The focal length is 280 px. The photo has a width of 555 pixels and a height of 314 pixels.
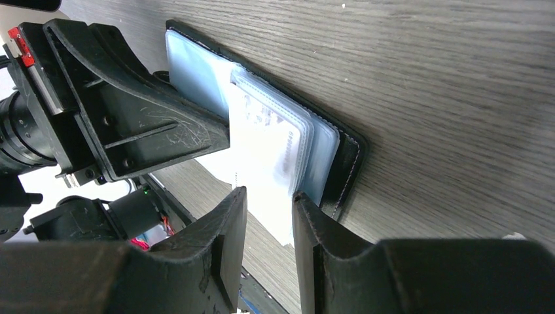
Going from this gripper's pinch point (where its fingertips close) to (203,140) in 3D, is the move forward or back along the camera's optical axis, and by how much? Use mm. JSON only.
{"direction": "forward", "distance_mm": 26}

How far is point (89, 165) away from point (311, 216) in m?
0.154

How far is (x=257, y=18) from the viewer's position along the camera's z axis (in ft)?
0.428

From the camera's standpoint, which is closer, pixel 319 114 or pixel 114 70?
pixel 319 114

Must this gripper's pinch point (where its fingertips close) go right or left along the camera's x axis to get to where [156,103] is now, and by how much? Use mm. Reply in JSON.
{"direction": "left", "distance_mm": 67}

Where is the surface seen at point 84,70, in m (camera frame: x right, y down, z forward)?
(-0.115, -0.055, 0.171)

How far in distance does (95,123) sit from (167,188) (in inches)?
9.08

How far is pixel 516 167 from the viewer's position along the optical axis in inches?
3.17

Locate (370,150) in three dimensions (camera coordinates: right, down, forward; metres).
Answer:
(0.039, -0.004, 0.115)

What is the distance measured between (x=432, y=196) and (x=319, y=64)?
6.7 centimetres

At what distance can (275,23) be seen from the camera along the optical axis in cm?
12.4

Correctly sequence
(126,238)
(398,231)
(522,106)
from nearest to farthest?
(522,106)
(398,231)
(126,238)

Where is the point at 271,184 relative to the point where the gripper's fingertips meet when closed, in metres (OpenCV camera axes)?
(0.002, -0.003, 0.021)

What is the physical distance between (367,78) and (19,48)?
7.24 inches

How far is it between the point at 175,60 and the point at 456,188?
17.3cm

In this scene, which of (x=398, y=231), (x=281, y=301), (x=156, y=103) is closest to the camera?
(x=398, y=231)

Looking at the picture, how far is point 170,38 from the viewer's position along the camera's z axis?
181 millimetres

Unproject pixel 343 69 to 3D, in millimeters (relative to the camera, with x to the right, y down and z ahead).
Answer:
(27, -35, 109)

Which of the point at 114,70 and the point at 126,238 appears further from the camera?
the point at 126,238

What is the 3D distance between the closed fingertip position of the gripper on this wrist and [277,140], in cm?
2.9

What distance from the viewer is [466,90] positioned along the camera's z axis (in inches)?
3.22

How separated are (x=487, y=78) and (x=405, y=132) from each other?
30mm

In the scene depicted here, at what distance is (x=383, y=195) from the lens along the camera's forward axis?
120mm

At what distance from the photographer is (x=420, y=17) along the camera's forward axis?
0.082m

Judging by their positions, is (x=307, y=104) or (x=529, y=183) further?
(x=307, y=104)

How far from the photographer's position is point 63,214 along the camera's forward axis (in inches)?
13.74

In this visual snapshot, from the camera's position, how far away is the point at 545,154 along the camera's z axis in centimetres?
7.4
